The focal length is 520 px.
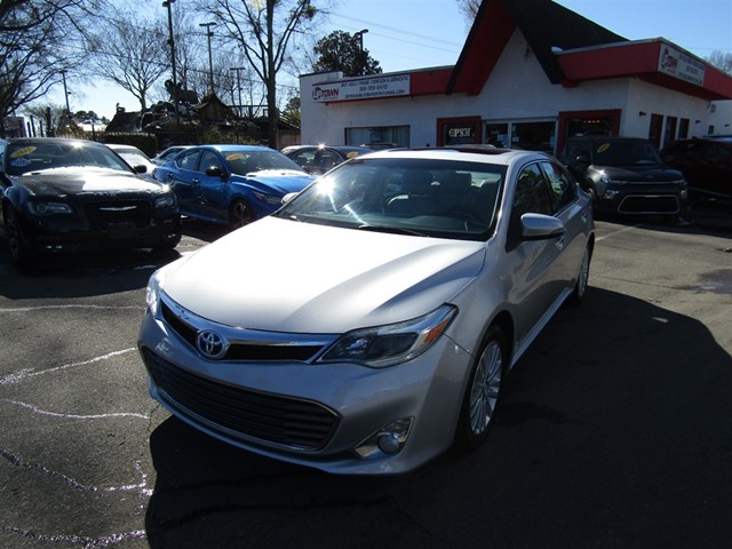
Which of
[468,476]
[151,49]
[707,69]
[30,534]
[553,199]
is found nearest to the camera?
[30,534]

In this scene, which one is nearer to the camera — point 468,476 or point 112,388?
point 468,476

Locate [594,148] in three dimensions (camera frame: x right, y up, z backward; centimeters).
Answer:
(523, 290, -1203)

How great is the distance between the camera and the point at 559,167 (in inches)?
201

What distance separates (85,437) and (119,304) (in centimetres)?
250

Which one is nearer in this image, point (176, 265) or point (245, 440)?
point (245, 440)

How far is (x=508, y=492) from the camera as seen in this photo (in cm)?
255

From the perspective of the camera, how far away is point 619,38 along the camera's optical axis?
22.3 m

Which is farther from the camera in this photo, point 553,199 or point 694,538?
point 553,199

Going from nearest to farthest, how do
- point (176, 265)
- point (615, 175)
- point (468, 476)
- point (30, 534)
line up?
point (30, 534) → point (468, 476) → point (176, 265) → point (615, 175)

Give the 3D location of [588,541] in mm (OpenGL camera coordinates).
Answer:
(954, -1146, -2250)

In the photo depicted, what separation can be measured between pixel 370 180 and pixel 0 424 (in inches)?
110

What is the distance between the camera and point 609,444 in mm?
2982

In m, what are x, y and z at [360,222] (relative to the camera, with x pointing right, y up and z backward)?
(-0.03, 0.35, -3.48)

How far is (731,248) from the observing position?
8.77 m

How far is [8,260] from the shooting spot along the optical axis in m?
6.96

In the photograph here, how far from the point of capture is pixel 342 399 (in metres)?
2.15

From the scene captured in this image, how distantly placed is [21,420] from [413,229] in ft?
8.55

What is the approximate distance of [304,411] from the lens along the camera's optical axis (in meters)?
2.20

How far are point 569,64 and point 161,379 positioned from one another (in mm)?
15519

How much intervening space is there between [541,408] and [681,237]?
8097 mm

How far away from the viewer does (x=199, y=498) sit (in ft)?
8.07

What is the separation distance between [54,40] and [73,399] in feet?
93.8
